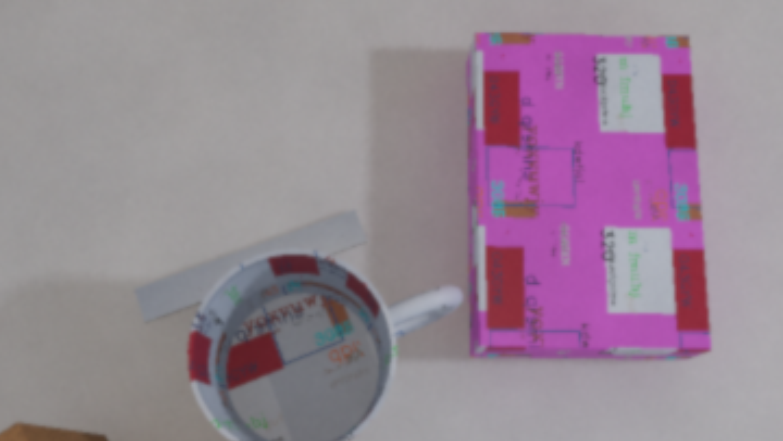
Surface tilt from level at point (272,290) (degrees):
85°
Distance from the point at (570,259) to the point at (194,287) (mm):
192 millimeters
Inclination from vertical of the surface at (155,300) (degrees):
90°
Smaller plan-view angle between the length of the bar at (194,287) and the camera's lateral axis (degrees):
21°
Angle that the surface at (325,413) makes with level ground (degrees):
0°
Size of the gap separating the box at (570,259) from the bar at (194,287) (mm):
54 millimeters
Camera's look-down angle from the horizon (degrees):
77°
